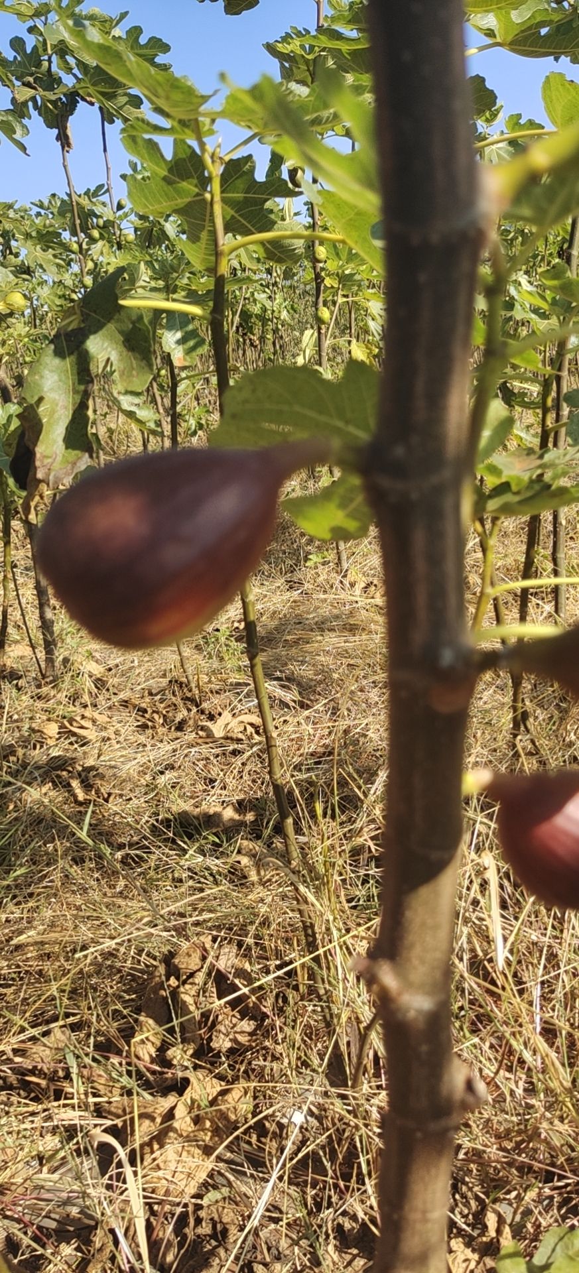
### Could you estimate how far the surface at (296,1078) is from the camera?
116.0 cm

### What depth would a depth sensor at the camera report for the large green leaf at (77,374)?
103.3 cm

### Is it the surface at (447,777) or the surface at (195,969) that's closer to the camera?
the surface at (447,777)

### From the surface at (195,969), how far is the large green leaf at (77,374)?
66.3 cm

